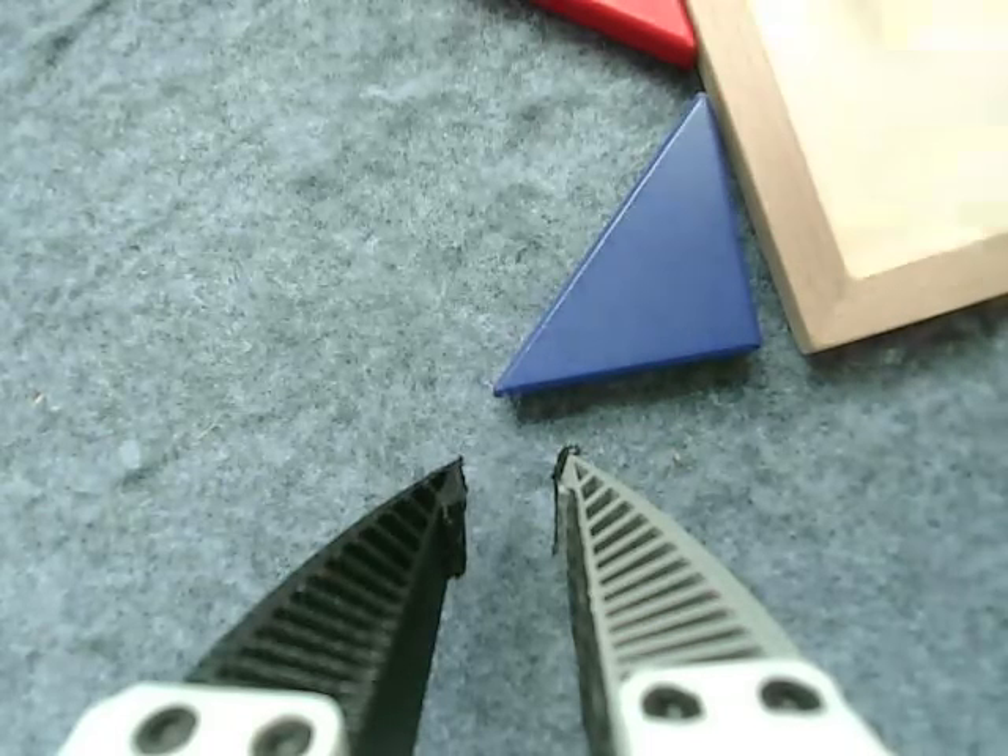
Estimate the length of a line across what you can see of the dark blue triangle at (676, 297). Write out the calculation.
True span ≈ 3.3 cm
Edge pixels: (598, 242), (751, 350)
Span in the image = √((751 − 598)² + (350 − 242)²) = 187 px
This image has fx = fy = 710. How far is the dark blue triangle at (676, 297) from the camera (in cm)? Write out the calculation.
Depth = focal length × true span / span in the image = 710 × 3.3 / 187 = 12.5 cm
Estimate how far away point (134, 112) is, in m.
0.154
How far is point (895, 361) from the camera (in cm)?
12.8
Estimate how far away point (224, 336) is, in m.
0.147
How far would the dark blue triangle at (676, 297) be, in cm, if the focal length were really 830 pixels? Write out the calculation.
Depth = focal length × true span / span in the image = 830 × 3.3 / 187 = 14.6 cm
